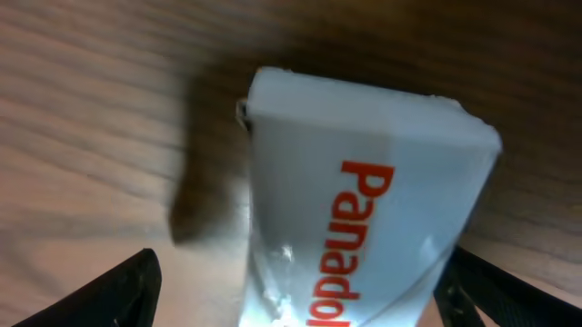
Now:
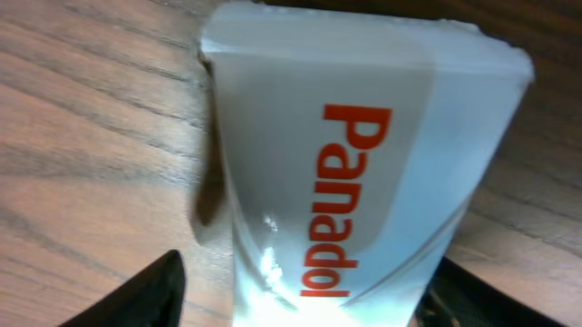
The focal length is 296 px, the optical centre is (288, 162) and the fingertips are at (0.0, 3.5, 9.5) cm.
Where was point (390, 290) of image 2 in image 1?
[388, 321]
